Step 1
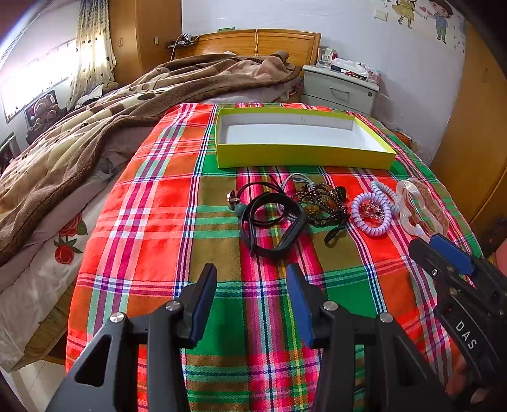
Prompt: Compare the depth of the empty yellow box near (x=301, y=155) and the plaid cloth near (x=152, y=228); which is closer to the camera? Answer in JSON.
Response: {"estimate": "plaid cloth"}

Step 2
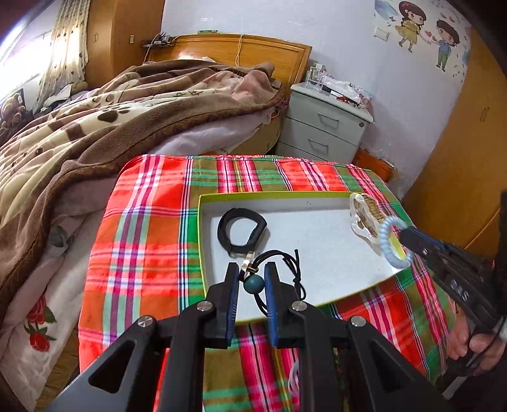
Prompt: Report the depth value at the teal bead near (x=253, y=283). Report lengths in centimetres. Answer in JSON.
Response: {"estimate_cm": 11.8}

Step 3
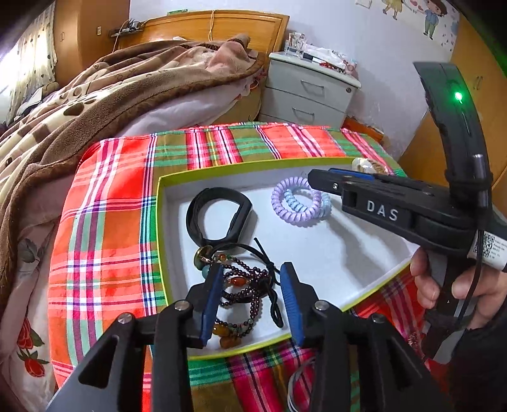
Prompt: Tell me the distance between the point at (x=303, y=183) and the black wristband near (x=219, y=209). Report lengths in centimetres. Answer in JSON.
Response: {"estimate_cm": 9.3}

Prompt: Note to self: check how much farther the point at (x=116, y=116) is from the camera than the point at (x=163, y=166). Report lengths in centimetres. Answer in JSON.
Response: {"estimate_cm": 8.8}

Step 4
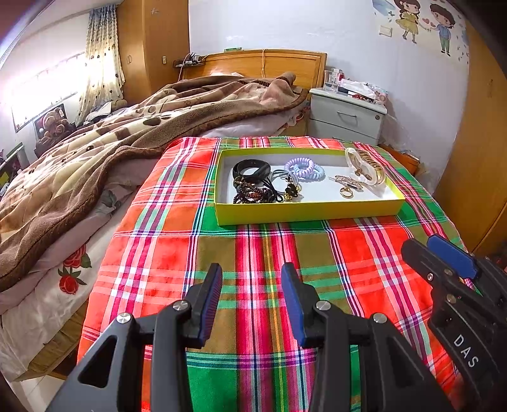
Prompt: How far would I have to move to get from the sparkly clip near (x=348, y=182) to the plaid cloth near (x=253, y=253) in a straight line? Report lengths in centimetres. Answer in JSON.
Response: {"estimate_cm": 21.2}

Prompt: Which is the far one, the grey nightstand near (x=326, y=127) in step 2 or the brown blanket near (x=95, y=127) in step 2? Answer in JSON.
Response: {"estimate": "grey nightstand"}

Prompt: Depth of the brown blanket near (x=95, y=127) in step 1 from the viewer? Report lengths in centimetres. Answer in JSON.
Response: {"estimate_cm": 45.4}

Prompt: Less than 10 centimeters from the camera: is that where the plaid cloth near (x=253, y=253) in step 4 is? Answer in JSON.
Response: {"estimate": false}

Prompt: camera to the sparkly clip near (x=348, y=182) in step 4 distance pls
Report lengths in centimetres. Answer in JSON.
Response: {"estimate_cm": 29.8}

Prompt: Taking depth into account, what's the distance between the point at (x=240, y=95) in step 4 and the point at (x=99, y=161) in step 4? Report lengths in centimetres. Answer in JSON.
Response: {"estimate_cm": 85.3}

